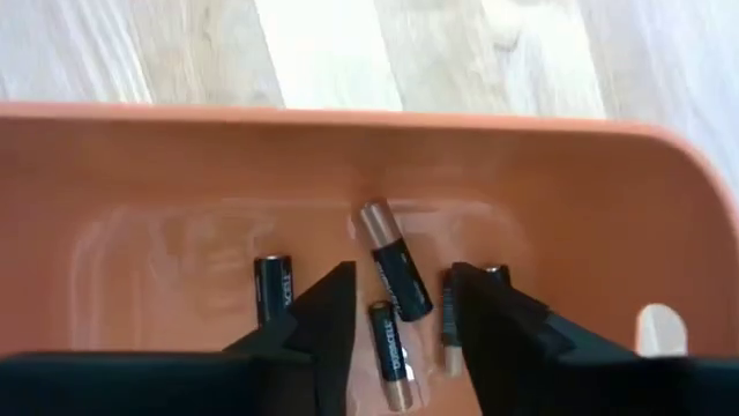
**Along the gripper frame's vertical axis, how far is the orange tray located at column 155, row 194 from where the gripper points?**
1.4 centimeters up

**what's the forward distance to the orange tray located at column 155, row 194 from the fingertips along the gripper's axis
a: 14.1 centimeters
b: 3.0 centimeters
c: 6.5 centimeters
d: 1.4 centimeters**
b

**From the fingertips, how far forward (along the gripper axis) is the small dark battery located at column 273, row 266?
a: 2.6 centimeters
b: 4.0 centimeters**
a

